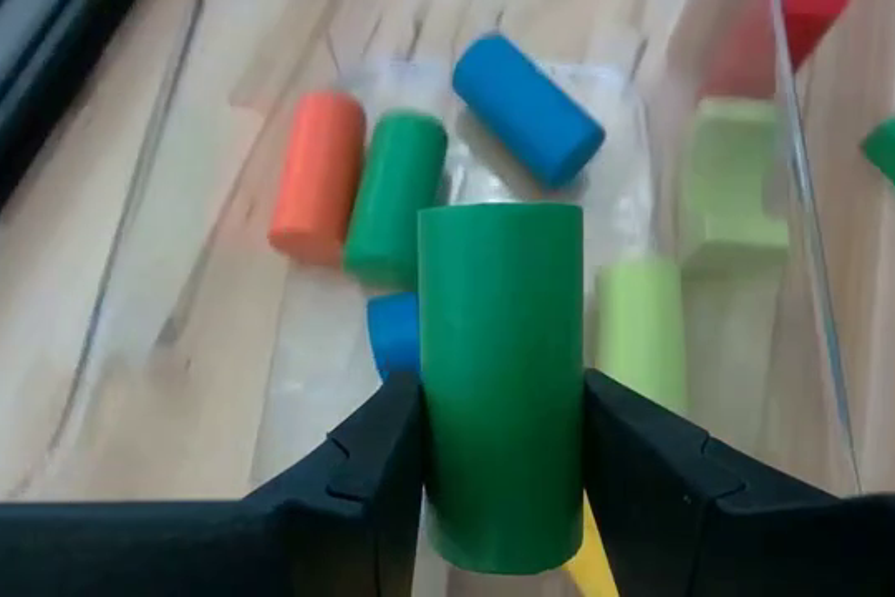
If you removed whichever of the green block near x=735, y=239 or the blue cylinder near x=526, y=108 is further left in the image, which would remain?
=> The green block
Which direction, right or left, would the green block near x=735, y=239 travel in this view if relocated farther from the gripper on the same side?
=> Right
If the arm drove the camera straight at either of the dark green cylinder near x=499, y=247 or the blue cylinder near x=526, y=108 at the same speed, which would leave less time to stop before impact?
=> The dark green cylinder
Suppose you list the objects from nearest to farthest relative to the camera. Is the dark green cylinder near x=499, y=247 listed earlier than the blue cylinder near x=526, y=108?
=> Yes
